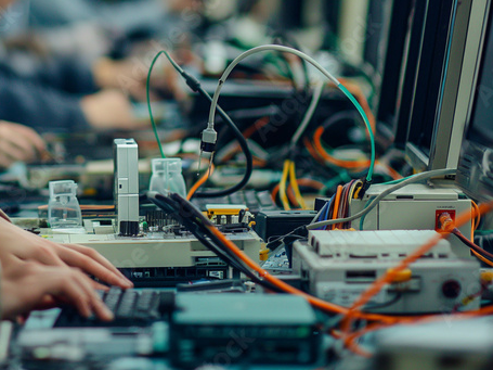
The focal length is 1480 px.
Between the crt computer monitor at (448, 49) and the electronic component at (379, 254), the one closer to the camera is the electronic component.
